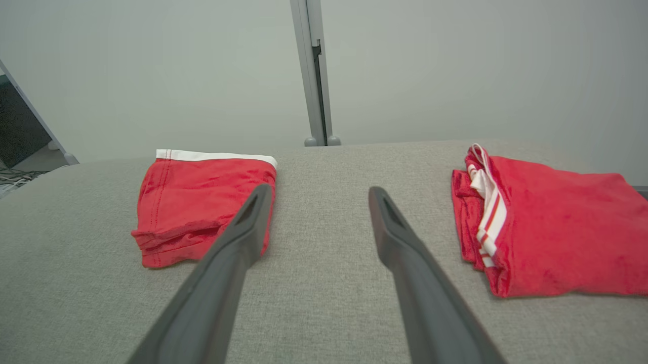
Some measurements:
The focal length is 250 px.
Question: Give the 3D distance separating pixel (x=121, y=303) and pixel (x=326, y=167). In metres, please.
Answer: 0.284m

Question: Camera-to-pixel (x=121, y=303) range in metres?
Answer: 0.225m

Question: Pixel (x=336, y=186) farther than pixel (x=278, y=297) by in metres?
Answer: 0.119m

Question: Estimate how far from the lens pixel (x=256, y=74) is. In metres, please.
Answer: 0.658m

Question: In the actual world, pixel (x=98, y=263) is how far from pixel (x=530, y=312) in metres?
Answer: 0.418m

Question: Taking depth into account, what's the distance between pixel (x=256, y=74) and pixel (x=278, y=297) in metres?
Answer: 0.602m

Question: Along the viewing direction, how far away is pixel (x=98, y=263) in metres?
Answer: 0.266m

